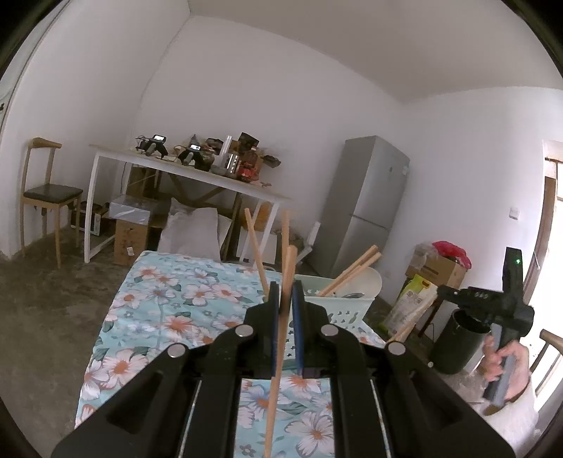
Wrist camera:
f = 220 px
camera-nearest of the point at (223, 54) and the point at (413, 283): The point at (413, 283).
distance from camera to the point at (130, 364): 0.2 meters.
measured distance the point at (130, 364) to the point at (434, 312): 2.1 meters.
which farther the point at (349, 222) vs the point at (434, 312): The point at (349, 222).
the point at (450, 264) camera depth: 1.3 meters.
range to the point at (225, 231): 1.7 meters.
